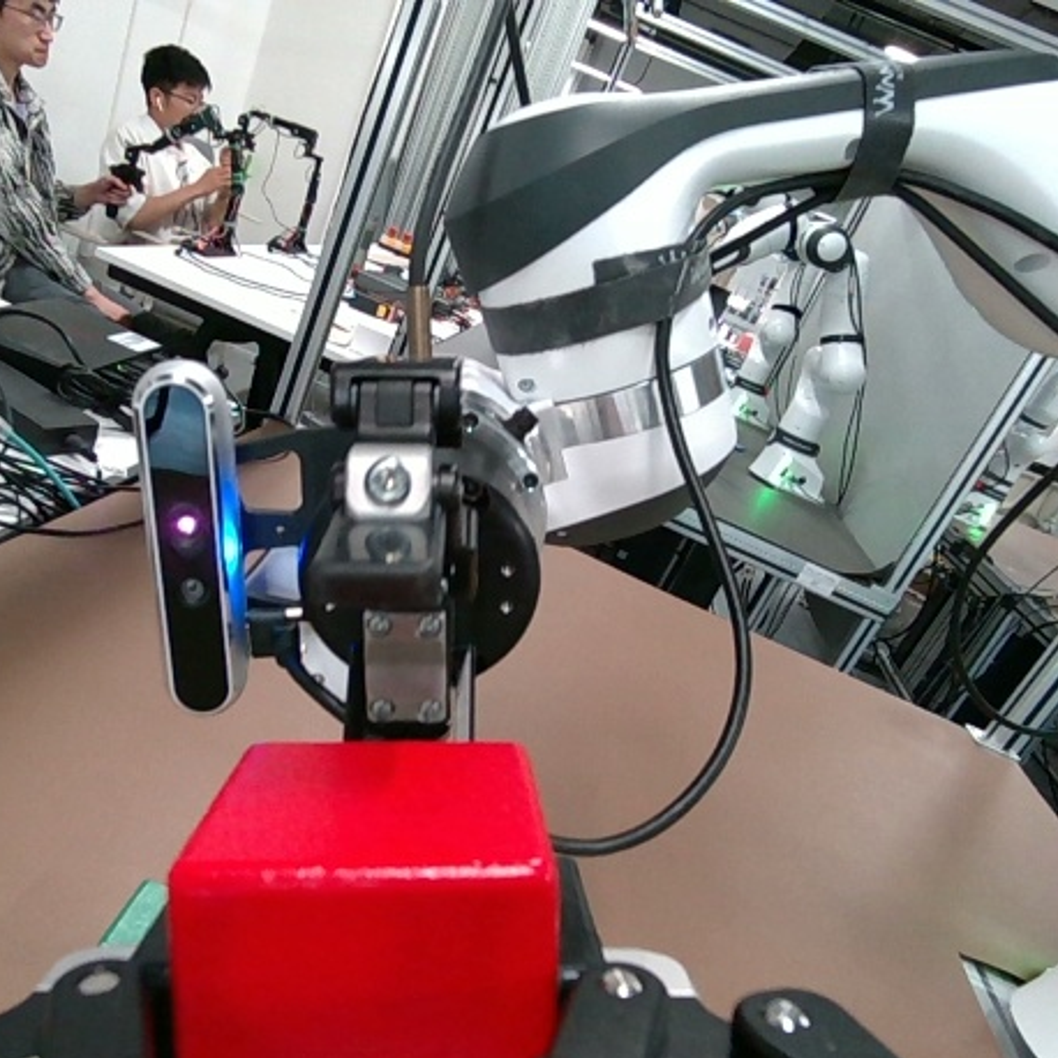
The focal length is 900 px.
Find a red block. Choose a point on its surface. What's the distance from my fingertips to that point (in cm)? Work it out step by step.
Where the fingertips would meet: at (383, 903), depth ≈ 16.4 cm
Red block: at (368, 899), depth ≈ 11.2 cm
Ahead = object depth − fingertip depth = 11.2 − 16.4 = -5.2 cm
Right of the fingertips ≈ 0.1 cm
Down from the fingertips ≈ -2.0 cm
Total distance = √(ahead² + right² + down²) = √((-5.2)² + 0.1² + (-2.0)²) = 5.6 cm
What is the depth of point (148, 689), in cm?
67.8
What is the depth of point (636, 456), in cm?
39.1
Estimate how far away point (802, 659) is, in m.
1.30
